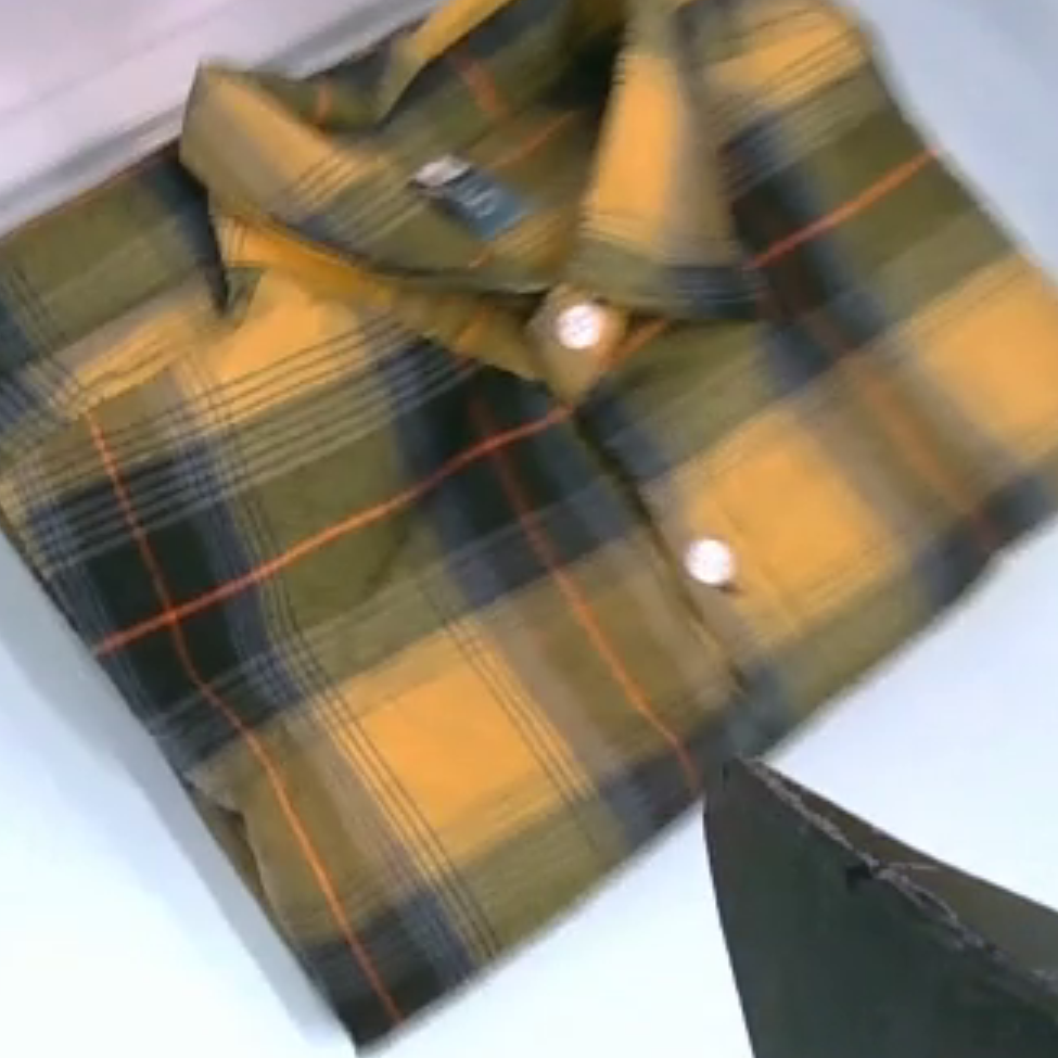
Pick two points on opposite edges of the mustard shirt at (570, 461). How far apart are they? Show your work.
Actual size ≈ 23.3 cm
Edges: (296, 76), (772, 744)
Size in the image = √((772 − 296)² + (744 − 76)²) = 820 px
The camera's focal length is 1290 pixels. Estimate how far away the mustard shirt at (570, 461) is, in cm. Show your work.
Depth = focal length × actual size / size in the image = 1290 × 23.3 / 820 = 36.7 cm
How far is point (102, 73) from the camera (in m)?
0.392
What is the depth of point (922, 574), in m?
0.370
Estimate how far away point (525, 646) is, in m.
0.350
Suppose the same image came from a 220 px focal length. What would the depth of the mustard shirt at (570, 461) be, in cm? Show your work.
Depth = focal length × actual size / size in the image = 220 × 23.3 / 820 = 6.3 cm
